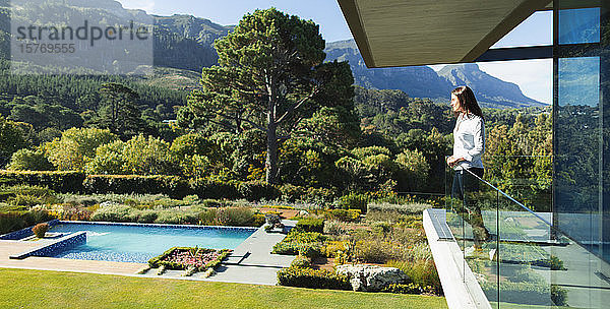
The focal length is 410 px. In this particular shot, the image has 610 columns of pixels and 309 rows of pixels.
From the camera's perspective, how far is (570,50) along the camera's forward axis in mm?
3740

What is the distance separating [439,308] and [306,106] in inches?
456

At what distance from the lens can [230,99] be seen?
15.3 m

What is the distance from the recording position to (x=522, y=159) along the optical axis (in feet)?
19.3

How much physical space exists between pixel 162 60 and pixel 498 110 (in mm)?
36302

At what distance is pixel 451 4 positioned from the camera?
3.91 metres

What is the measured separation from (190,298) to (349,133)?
949 cm

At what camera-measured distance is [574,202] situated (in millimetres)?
3561

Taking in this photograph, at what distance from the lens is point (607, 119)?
319 centimetres

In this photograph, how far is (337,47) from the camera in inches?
3076

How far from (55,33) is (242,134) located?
139 ft

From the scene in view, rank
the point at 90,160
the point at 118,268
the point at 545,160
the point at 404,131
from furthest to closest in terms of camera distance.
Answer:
the point at 404,131 → the point at 90,160 → the point at 118,268 → the point at 545,160

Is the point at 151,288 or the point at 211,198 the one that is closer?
the point at 151,288

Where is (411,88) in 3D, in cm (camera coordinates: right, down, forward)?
(1329, -820, 5066)

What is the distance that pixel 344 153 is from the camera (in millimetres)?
20016

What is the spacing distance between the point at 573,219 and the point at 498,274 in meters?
1.84

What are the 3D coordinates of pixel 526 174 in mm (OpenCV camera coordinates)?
(3050, 273, 5586)

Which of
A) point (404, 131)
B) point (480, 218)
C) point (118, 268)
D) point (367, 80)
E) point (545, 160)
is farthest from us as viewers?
point (367, 80)

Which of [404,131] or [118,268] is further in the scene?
[404,131]

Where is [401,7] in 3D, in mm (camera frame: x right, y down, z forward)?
(941, -1439, 3967)

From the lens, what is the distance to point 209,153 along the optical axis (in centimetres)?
1755

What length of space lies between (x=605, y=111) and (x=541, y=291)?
2256 mm

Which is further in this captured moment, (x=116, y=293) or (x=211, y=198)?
(x=211, y=198)
